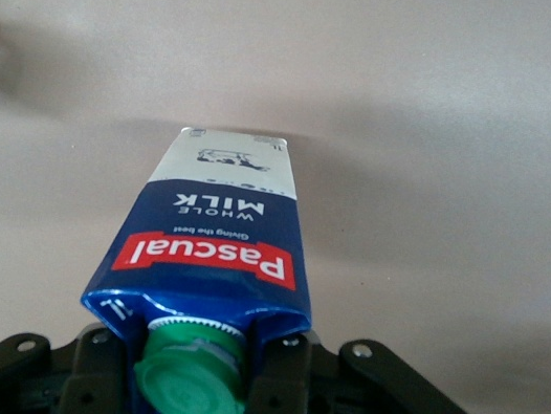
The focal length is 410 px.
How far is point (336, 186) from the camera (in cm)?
37.6
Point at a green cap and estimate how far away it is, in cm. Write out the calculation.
Position in the image: (188, 372)
Edge pixels: (134, 368), (241, 368)
Apparent size = 241 − 134 = 107 px
Real size ≈ 2.9 cm
Depth = focal length × real size / apparent size = 410 × 2.9 / 107 = 11.1 cm
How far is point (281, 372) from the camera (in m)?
0.094
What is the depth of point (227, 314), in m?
0.108
